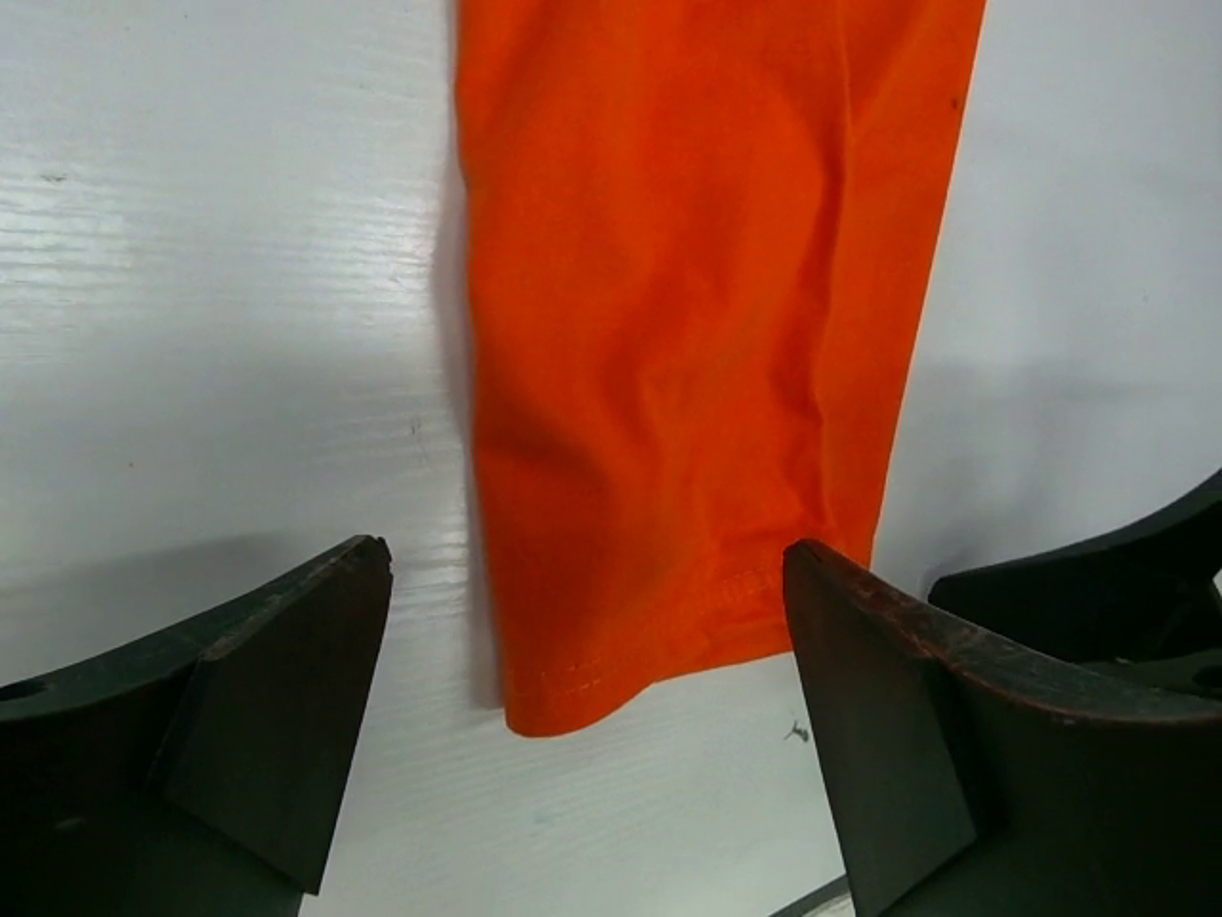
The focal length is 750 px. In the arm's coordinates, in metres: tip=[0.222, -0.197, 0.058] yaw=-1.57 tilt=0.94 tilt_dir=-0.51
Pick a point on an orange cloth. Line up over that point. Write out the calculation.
Orange cloth: pixel (707, 180)
Spot straight below the gripper: (494, 519)
Gap right in the image ~ 0.063 m
Gap up in the image ~ 0.090 m
Image right, in the arm's axes = (cos(yaw), sin(yaw)) = (cos(-1.57), sin(-1.57)) = (0.001, -1.000)
Image up, in the arm's axes = (-sin(yaw), cos(yaw)) = (1.000, 0.001)
Move = gap right * image right + gap up * image up = 0.063 * (0.001, -1.000) + 0.090 * (1.000, 0.001) = (0.090, -0.063) m
New position = tip + move = (0.222, -0.197) + (0.090, -0.063) = (0.312, -0.260) m
Length of the move = sqrt(0.090**2 + (-0.063)**2) = 0.110 m
Lined up before moving (within 0.02 m)? 0.110 >= 0.02, so no
